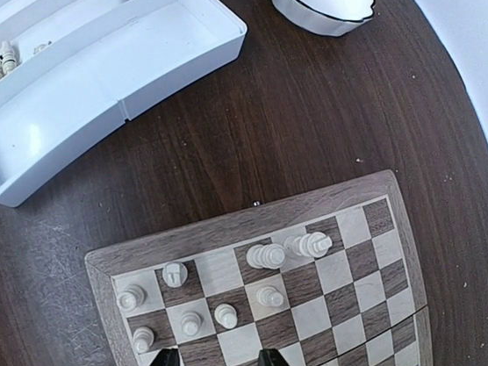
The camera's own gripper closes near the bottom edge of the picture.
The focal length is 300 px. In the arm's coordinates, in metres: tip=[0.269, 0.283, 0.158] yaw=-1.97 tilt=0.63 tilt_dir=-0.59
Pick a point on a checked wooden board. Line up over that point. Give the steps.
Checked wooden board: pixel (351, 326)
Going straight down, the gripper lands at: (196, 312)
Gap right in the image ≈ 0.132 m
Gap up in the image ≈ -0.024 m
Image right, in the arm's axes = (cos(yaw), sin(yaw)) = (cos(-1.97), sin(-1.97)) = (-0.389, -0.921)
Image up, in the arm's axes = (-sin(yaw), cos(yaw)) = (0.921, -0.389)
Move = gap right * image right + gap up * image up = 0.132 * (-0.389, -0.921) + (-0.024) * (0.921, -0.389) = (-0.073, -0.112) m
Target = tip + move = (0.269, 0.283) + (-0.073, -0.112) = (0.196, 0.171) m
Length of the move = sqrt((-0.073)^2 + (-0.112)^2) = 0.134 m
Lined up before moving (within 0.02 m)? 0.134 >= 0.02, so no
